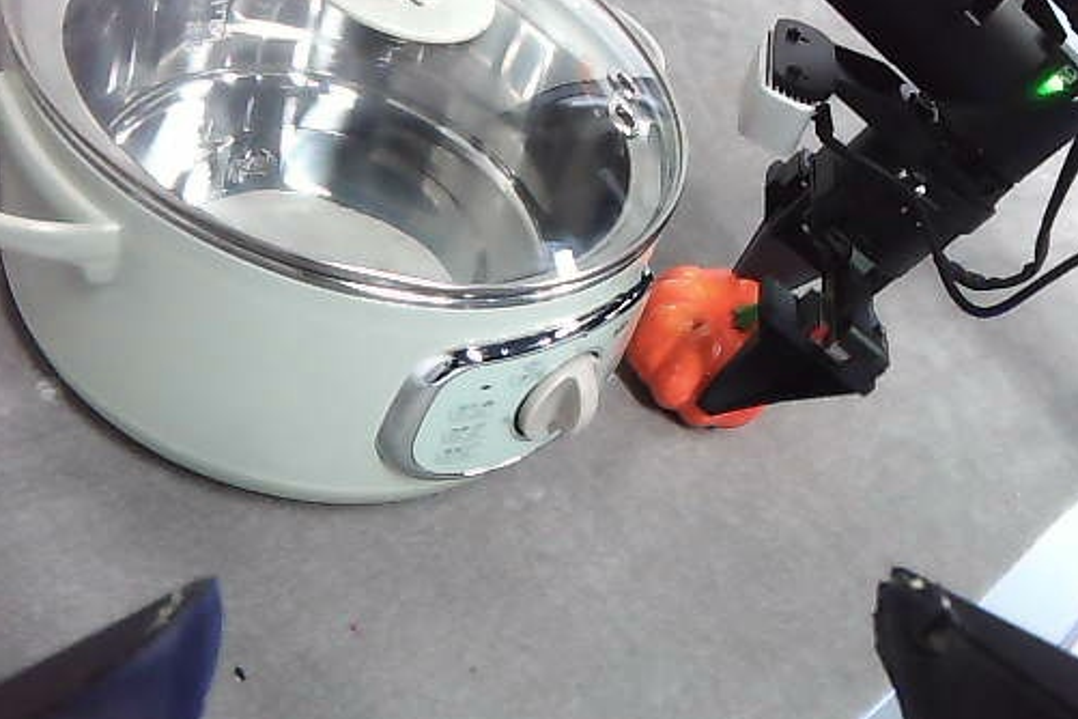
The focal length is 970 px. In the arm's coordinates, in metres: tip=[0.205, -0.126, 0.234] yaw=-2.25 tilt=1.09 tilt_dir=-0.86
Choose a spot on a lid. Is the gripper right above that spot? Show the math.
Lid: pixel (295, 143)
Spot straight below the gripper: below the image
Gap right in the image ~ -0.066 m
Gap up in the image ~ 0.323 m
Image right, in the arm's axes = (cos(yaw), sin(yaw)) = (cos(-2.25), sin(-2.25)) = (-0.628, -0.778)
Image up, in the arm's axes = (-sin(yaw), cos(yaw)) = (0.778, -0.628)
Move = gap right * image right + gap up * image up = -0.066 * (-0.628, -0.778) + 0.323 * (0.778, -0.628) = (0.293, -0.151) m
New position = tip + move = (0.205, -0.126) + (0.293, -0.151) = (0.498, -0.277) m
Distance to move = sqrt(0.293**2 + (-0.151)**2) = 0.330 m
Lined up (within 0.02 m)? 0.330 >= 0.02, so no
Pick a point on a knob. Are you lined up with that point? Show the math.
Knob: pixel (560, 407)
Spot straight below the gripper: below the image
Gap right in the image ~ 0.050 m
Gap up in the image ~ 0.161 m
Image right, in the arm's axes = (cos(yaw), sin(yaw)) = (cos(-2.25), sin(-2.25)) = (-0.628, -0.778)
Image up, in the arm's axes = (-sin(yaw), cos(yaw)) = (0.778, -0.628)
Move = gap right * image right + gap up * image up = 0.050 * (-0.628, -0.778) + 0.161 * (0.778, -0.628) = (0.094, -0.140) m
New position = tip + move = (0.205, -0.126) + (0.094, -0.140) = (0.299, -0.266) m
Distance to move = sqrt(0.094**2 + (-0.140)**2) = 0.169 m
Lined up (within 0.02 m)? 0.169 >= 0.02, so no
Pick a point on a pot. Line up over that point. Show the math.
Pot: pixel (338, 164)
Spot straight below the gripper: below the image
Gap right in the image ~ -0.046 m
Gap up in the image ~ 0.327 m
Image right, in the arm's axes = (cos(yaw), sin(yaw)) = (cos(-2.25), sin(-2.25)) = (-0.628, -0.778)
Image up, in the arm's axes = (-sin(yaw), cos(yaw)) = (0.778, -0.628)
Move = gap right * image right + gap up * image up = -0.046 * (-0.628, -0.778) + 0.327 * (0.778, -0.628) = (0.283, -0.170) m
New position = tip + move = (0.205, -0.126) + (0.283, -0.170) = (0.488, -0.296) m
Distance to move = sqrt(0.283**2 + (-0.170)**2) = 0.330 m
Lined up to begin with (within 0.02 m)? 0.330 >= 0.02, so no
